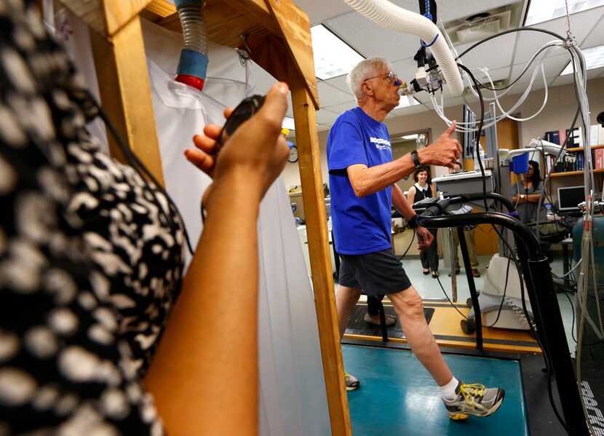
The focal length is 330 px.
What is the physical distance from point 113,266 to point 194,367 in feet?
0.43

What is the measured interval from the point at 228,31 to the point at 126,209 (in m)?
0.94

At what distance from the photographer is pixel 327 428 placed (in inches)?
47.7

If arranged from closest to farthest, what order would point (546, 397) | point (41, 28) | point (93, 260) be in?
point (41, 28) → point (93, 260) → point (546, 397)

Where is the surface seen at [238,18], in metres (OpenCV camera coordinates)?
(-0.20, -0.61, 1.03)

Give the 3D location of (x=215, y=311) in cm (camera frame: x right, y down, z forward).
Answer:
(-9, 10, 35)

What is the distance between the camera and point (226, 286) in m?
0.36

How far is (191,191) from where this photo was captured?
90 centimetres

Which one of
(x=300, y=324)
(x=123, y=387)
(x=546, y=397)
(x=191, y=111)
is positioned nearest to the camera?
(x=123, y=387)

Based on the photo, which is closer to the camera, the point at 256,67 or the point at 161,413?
the point at 161,413

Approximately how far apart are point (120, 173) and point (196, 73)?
60 cm

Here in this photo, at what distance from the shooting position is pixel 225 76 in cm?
117

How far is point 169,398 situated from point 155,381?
37 millimetres

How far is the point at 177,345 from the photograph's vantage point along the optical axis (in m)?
0.36

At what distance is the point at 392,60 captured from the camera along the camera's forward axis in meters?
4.04

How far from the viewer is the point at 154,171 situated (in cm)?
59

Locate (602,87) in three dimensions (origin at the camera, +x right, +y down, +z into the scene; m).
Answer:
(4.93, -2.14, 5.48)

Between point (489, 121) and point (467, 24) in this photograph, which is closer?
point (489, 121)

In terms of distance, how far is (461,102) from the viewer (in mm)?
6309

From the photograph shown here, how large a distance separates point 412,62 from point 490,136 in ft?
6.72

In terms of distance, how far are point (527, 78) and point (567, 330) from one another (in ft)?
14.0

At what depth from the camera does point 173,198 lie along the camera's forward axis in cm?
86

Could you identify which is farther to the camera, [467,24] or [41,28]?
[467,24]
